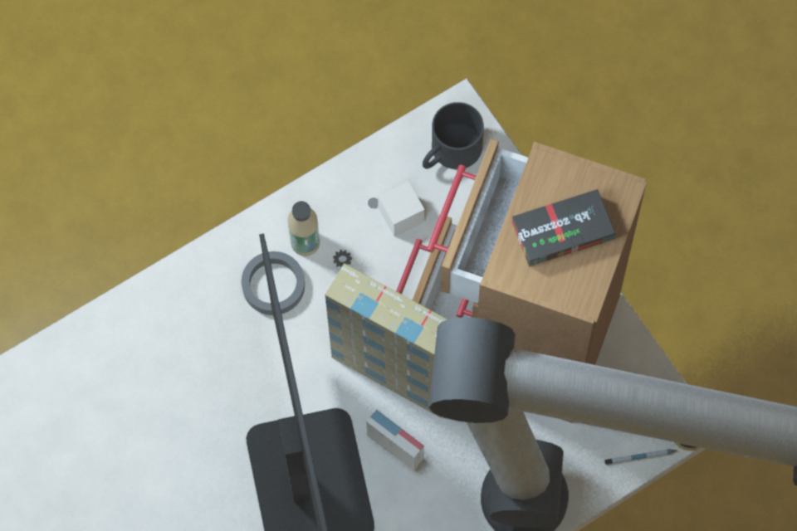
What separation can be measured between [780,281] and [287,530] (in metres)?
1.536

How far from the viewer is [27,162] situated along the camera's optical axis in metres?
4.970

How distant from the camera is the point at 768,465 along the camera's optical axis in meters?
4.732

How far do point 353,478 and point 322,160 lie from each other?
1.341m

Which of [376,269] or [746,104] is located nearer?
[376,269]

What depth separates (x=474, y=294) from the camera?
3.440 m

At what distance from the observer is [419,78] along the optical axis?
503.0 centimetres

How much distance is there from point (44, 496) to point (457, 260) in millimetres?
817

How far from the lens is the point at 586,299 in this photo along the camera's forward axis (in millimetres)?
3344

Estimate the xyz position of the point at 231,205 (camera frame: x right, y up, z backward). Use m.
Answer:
(-0.344, 0.124, -4.933)

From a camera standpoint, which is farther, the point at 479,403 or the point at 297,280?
the point at 297,280

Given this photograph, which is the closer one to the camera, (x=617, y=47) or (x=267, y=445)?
(x=267, y=445)

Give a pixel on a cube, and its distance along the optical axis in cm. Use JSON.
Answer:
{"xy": [401, 208], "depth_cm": 385.5}

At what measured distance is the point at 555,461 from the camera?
3.630m

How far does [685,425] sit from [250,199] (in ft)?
6.285

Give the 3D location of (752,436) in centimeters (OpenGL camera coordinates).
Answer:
(47.3, -22.8, -320.2)

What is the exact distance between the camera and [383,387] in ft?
12.496

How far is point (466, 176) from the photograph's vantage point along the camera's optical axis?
3.477 m
